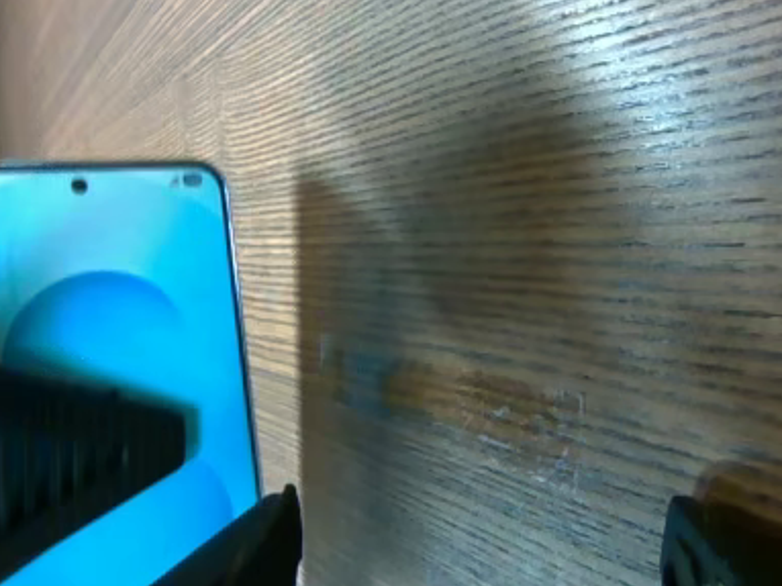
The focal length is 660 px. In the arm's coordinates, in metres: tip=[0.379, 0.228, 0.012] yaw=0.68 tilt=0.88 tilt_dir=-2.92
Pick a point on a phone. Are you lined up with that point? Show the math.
Phone: pixel (64, 258)
Spot straight below the gripper: (589, 483)
Offset right in the picture ≈ -0.097 m
Offset up in the picture ≈ 0.036 m
Picture right, in the arm's axes = (cos(yaw), sin(yaw)) = (cos(0.68), sin(0.68)) = (0.778, 0.629)
Picture up, in the arm's axes = (-sin(yaw), cos(yaw)) = (-0.629, 0.778)
Move = offset right * picture right + offset up * picture up = -0.097 * (0.778, 0.629) + 0.036 * (-0.629, 0.778) = (-0.098, -0.033) m
Goal = tip + move = (0.379, 0.228) + (-0.098, -0.033) = (0.281, 0.195) m
Length of the move = sqrt((-0.098)^2 + (-0.033)^2) = 0.103 m
Lined up (within 0.02 m)? 0.103 >= 0.02, so no
